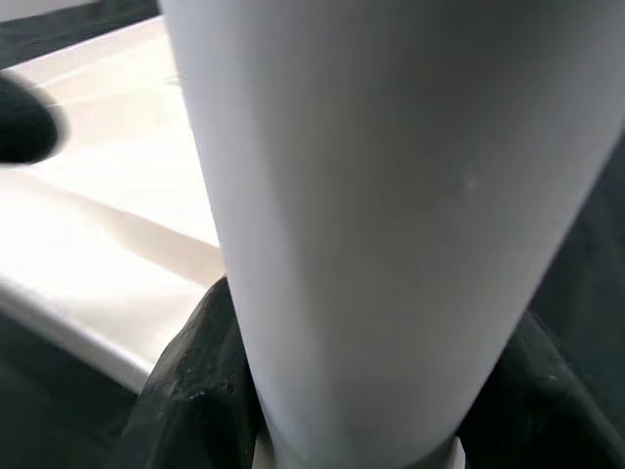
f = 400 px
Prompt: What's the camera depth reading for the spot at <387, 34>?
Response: about 3.8 cm

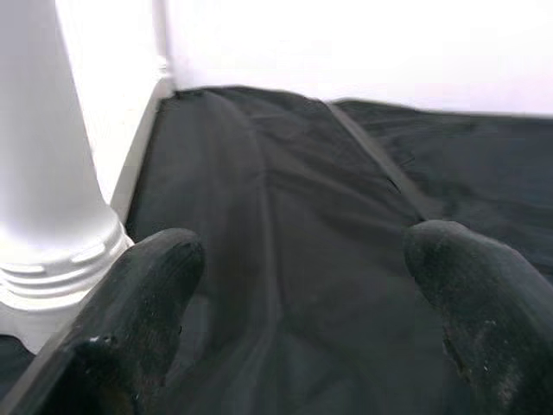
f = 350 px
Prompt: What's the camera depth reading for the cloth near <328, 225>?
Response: about 24.7 cm

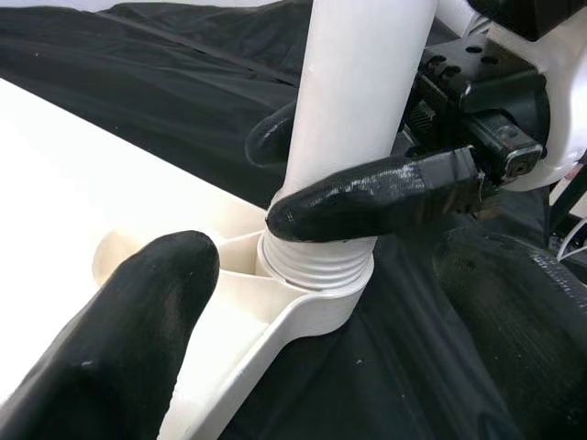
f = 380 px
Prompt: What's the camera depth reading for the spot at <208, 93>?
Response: about 37.1 cm

